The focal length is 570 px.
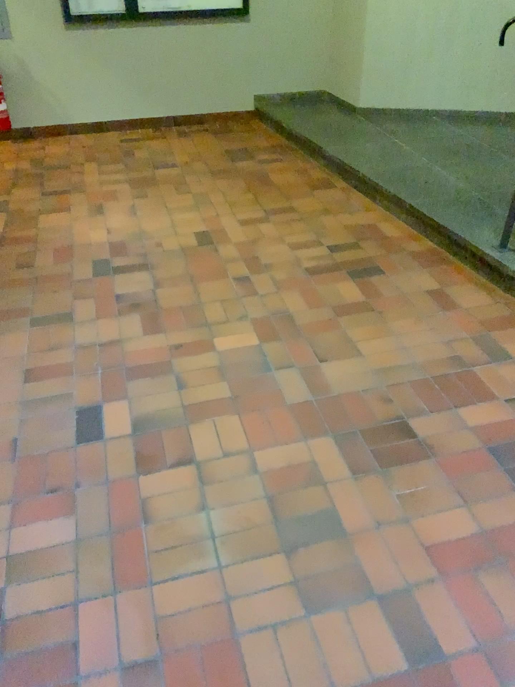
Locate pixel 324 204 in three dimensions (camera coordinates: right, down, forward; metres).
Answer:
(0.46, -0.88, 3.82)

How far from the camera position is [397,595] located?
1599mm

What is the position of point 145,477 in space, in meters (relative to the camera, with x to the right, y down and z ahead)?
(-0.38, 0.49, 1.96)

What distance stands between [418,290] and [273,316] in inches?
30.9

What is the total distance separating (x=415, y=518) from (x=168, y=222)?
8.09 ft

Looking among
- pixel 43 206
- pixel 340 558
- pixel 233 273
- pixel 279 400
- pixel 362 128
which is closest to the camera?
pixel 340 558

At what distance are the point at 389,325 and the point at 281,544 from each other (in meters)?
1.29

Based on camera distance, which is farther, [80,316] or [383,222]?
[383,222]

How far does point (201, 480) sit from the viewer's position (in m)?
1.95

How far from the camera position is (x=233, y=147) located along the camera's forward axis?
4789 millimetres

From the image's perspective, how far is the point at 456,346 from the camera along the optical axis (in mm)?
2545

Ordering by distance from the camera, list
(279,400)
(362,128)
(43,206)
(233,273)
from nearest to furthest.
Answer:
(279,400) < (233,273) < (43,206) < (362,128)

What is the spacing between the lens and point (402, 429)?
2131mm

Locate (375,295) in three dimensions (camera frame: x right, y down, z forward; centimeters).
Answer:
(60, -21, 289)

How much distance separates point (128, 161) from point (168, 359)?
2.65 m

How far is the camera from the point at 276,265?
3.15 m

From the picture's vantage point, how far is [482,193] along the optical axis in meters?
3.53

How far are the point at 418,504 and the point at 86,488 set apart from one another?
1099mm

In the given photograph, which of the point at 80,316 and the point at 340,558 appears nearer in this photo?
the point at 340,558

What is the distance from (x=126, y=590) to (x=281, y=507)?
0.53m

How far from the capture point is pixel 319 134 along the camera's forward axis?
15.2 ft

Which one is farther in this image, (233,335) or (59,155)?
(59,155)

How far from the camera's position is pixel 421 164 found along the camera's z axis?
4.00 m
